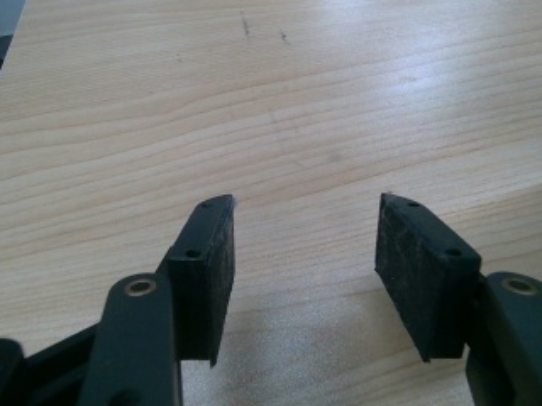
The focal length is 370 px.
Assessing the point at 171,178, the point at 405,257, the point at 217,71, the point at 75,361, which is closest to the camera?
the point at 75,361

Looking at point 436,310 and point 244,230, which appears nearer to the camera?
point 436,310

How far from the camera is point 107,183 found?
0.161m

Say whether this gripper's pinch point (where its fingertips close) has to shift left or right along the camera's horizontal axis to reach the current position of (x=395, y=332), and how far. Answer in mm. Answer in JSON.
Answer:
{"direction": "right", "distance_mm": 30}

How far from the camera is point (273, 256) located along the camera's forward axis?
135 millimetres

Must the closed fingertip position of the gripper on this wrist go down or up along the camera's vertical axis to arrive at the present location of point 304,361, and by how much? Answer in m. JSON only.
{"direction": "down", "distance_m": 0.041}

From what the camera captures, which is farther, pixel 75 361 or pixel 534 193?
pixel 534 193

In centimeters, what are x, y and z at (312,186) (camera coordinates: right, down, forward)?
(1.7, -0.7, 15.3)

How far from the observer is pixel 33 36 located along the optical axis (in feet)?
0.786

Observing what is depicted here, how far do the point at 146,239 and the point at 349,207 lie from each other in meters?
0.080

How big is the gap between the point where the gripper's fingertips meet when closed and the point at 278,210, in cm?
3.4

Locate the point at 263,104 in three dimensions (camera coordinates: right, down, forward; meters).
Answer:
(-0.004, -0.050, 0.186)

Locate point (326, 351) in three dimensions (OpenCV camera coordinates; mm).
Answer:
(17, 46, 114)

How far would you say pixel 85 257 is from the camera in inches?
5.46

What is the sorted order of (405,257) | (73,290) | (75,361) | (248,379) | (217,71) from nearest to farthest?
(75,361)
(405,257)
(248,379)
(73,290)
(217,71)

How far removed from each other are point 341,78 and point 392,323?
0.130 meters

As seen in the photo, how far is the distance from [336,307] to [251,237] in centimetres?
4.0

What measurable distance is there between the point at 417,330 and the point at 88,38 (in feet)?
0.831

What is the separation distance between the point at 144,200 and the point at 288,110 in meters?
0.081

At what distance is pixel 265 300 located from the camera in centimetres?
12.5

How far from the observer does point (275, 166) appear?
0.161 metres

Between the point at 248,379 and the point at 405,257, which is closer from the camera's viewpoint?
the point at 405,257

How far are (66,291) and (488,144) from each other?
0.181 m

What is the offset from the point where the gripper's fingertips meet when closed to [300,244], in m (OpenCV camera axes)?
(0.002, 0.008, 0.023)

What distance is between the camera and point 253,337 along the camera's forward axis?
118 millimetres

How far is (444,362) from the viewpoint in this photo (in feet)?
0.360

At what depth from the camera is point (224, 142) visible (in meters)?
0.171
